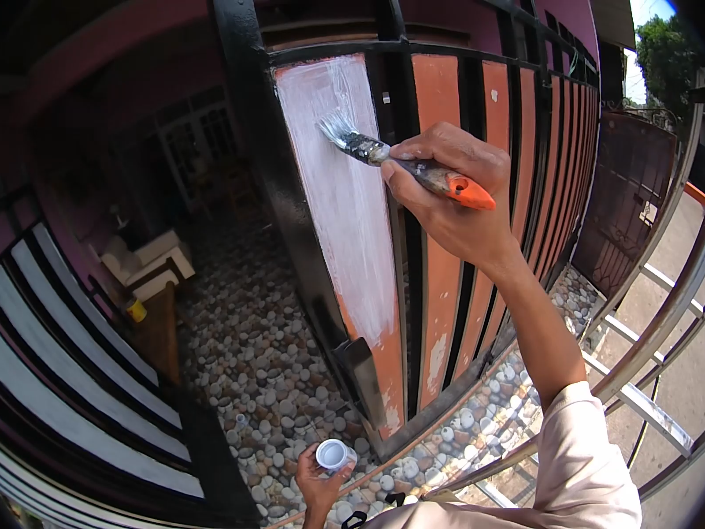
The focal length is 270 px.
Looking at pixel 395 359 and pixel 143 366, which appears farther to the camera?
pixel 143 366

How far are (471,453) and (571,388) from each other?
4.172 feet

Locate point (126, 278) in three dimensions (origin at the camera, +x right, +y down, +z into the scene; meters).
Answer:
(-2.158, 0.122, 1.917)

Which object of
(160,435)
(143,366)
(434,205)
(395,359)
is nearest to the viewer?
(434,205)

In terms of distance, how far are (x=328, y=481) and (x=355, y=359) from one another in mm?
249

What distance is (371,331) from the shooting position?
0.414 metres

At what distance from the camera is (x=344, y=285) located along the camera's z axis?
0.332 m

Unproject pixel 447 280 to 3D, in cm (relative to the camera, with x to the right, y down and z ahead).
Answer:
(17.9, 3.0, 48.9)

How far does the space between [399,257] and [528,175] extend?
472 mm

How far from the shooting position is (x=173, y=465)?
2.468 feet

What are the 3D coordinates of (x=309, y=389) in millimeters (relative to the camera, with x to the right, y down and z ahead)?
(-258, 746, 1486)

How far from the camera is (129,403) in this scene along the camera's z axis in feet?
2.166

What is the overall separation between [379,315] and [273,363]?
1477 mm

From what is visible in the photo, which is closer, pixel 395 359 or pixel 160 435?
pixel 395 359

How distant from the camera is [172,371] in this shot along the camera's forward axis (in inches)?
48.45

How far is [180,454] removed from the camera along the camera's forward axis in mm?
681

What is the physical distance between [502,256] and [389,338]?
31.7 cm

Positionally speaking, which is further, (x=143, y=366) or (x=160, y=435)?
(x=143, y=366)

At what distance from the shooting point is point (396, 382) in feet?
1.881

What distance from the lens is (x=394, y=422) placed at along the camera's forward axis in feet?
2.425

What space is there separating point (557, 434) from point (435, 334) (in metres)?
0.398

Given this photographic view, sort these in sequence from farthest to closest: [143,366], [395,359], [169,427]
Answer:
[143,366] → [169,427] → [395,359]

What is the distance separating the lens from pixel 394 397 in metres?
0.620
